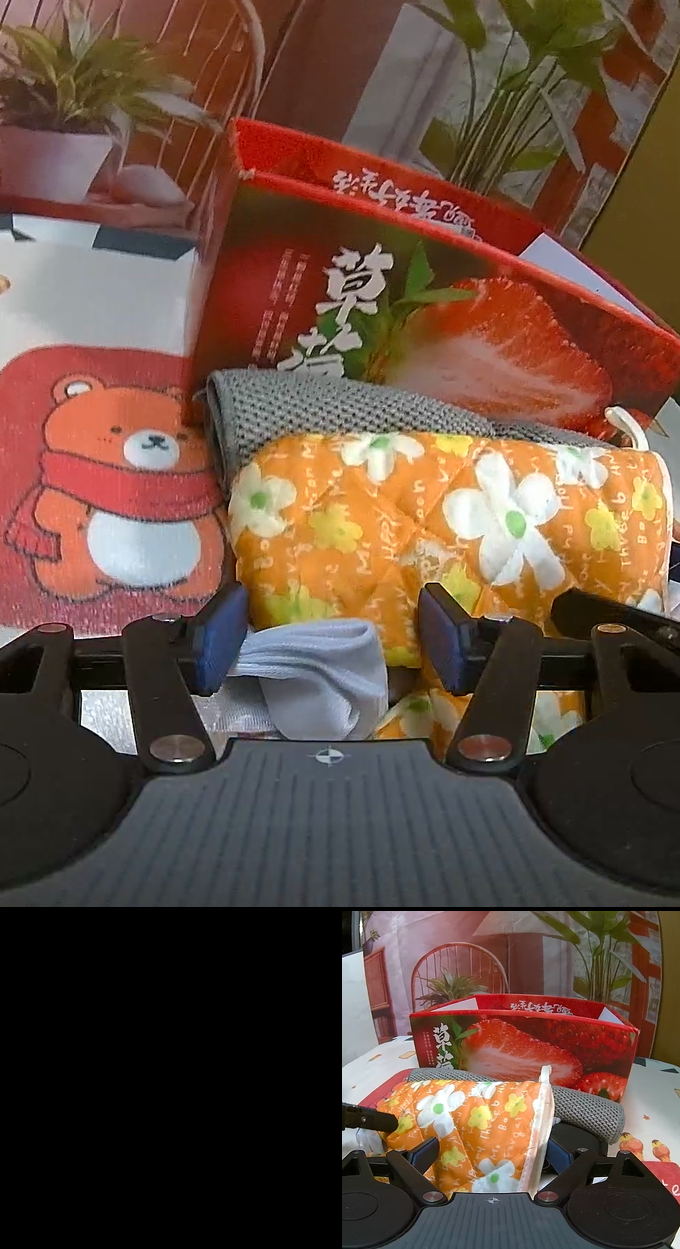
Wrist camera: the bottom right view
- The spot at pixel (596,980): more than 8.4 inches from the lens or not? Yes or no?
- yes
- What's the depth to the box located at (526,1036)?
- The image puts the box located at (526,1036) at a depth of 8.6 inches.
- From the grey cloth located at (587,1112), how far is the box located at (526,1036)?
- The direct distance between the grey cloth located at (587,1112) and the box located at (526,1036) works out to 4.2 inches.
